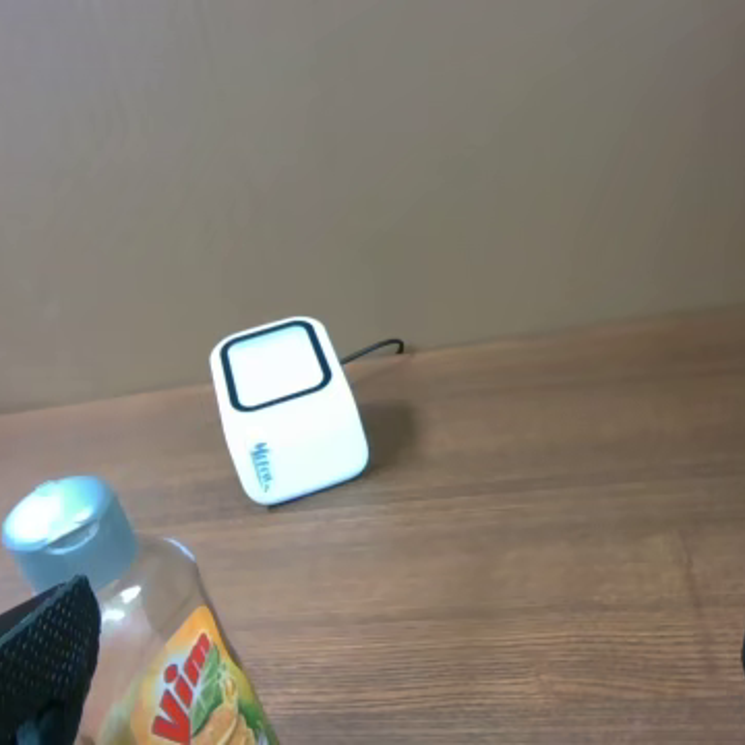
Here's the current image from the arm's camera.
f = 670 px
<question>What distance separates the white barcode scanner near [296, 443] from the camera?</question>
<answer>44.9 centimeters.</answer>
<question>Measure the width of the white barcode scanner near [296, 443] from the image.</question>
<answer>8.7 centimeters.</answer>
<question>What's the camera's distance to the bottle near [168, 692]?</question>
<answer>20.6 centimeters.</answer>
